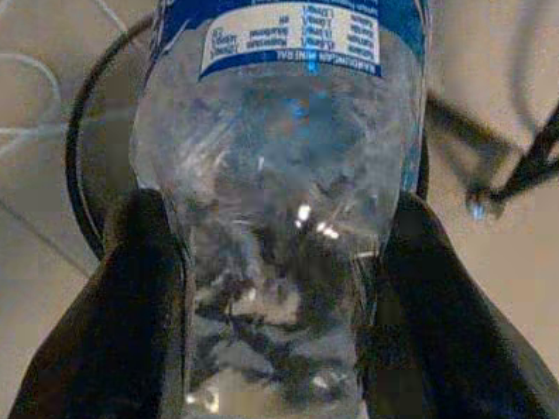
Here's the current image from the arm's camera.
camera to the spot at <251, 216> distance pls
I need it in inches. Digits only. 3.1
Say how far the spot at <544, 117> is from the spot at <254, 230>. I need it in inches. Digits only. 26.5
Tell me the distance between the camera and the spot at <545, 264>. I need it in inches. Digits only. 26.0
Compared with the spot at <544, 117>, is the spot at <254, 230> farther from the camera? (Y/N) N
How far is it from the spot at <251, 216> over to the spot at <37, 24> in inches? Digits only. 28.1
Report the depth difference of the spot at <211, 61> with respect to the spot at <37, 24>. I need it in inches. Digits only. -23.7
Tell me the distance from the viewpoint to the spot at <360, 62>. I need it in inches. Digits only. 3.2
